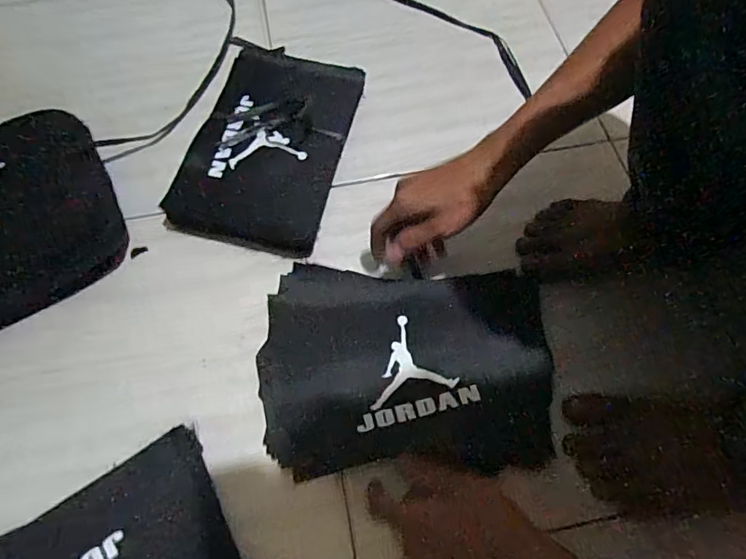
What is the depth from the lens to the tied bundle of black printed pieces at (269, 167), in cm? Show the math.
Opposite edges: (281, 47), (219, 241)
Physical size across the line of sight: about 24.2 cm
Size in pixels = sqrt((281 - 219)^2 + (241 - 47)^2) = 204 px
Focal length: about 500 px
Depth = focal length * physical size / size in pixels = 500 * 24.2 / 204 = 59.3 cm
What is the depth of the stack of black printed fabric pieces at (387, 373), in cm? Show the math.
Opposite edges: (257, 371), (552, 371)
Physical size across the line of sight: about 28.8 cm
Size in pixels = 552 - 257 = 295 px
Depth = focal length * physical size / size in pixels = 500 * 28.8 / 295 = 48.8 cm
